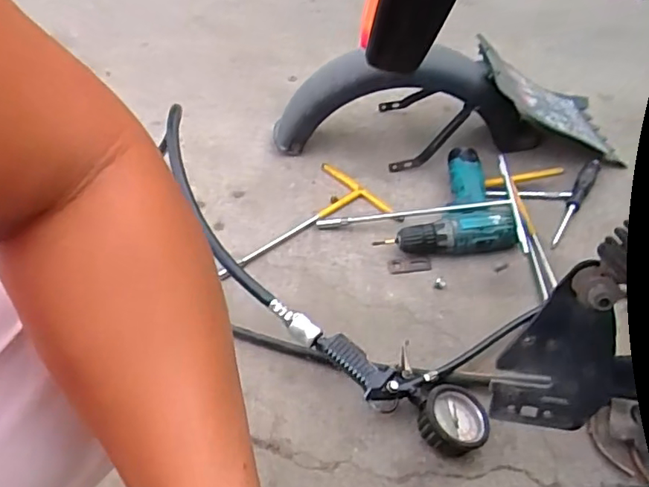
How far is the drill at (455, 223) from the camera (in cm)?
87.2
